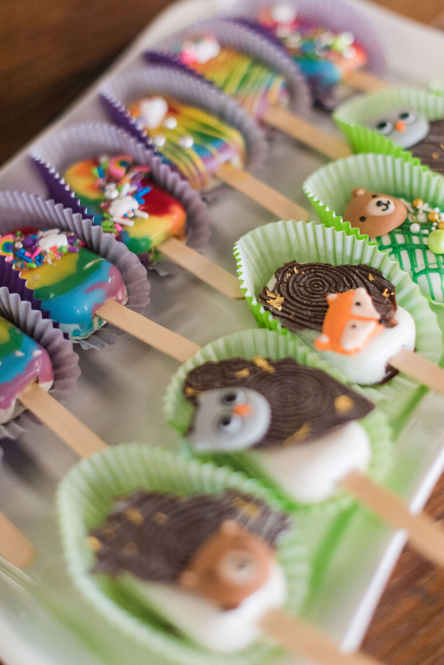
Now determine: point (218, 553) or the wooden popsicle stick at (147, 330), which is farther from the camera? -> The wooden popsicle stick at (147, 330).
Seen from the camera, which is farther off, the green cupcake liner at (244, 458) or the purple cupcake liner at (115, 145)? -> The purple cupcake liner.
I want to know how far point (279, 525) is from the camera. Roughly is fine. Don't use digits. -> Three hundred fifty millimetres.
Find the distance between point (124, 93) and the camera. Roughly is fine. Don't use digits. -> Five hundred forty millimetres.
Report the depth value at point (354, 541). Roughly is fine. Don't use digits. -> Three hundred seventy-five millimetres.
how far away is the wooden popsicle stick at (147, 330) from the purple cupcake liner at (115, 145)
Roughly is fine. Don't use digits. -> One hundred thirty millimetres.
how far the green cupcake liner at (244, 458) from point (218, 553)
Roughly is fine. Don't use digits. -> Fifty millimetres.
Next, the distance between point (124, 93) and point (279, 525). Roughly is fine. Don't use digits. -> Three hundred one millimetres.
